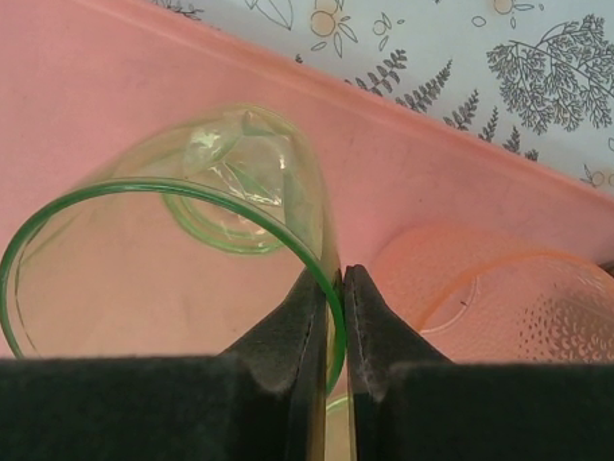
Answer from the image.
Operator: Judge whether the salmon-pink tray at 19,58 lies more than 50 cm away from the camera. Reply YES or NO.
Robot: NO.
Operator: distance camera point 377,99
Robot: Approximately 21.8 cm.
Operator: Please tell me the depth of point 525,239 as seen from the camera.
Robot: Somewhere near 24.4 cm.
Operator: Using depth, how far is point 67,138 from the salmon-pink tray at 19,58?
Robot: Close to 3.4 cm.
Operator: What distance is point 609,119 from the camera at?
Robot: The camera is 24.0 cm from point 609,119.
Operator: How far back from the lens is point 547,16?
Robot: That's 22.7 cm.
